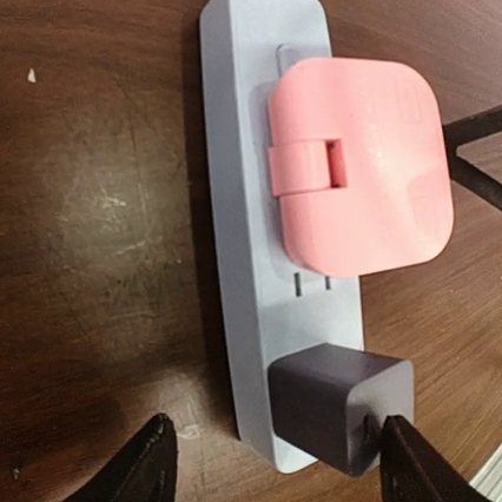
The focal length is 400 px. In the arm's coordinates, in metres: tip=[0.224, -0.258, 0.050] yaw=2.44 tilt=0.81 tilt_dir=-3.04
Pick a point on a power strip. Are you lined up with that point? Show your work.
Power strip: pixel (262, 25)
Spot straight below the gripper: (202, 393)
Offset right in the picture ≈ 0.003 m
Offset up in the picture ≈ 0.123 m
Picture right, in the arm's axes = (cos(yaw), sin(yaw)) = (cos(2.44), sin(2.44)) = (-0.764, 0.645)
Picture up, in the arm's axes = (-sin(yaw), cos(yaw)) = (-0.645, -0.764)
Move = offset right · picture right + offset up · picture up = 0.003 · (-0.764, 0.645) + 0.123 · (-0.645, -0.764) = (-0.082, -0.092) m
Goal = tip + move = (0.224, -0.258) + (-0.082, -0.092) = (0.142, -0.350) m
Distance to move = √((-0.082)² + (-0.092)²) = 0.123 m
Lined up (within 0.02 m)? 0.123 ≥ 0.02, so no
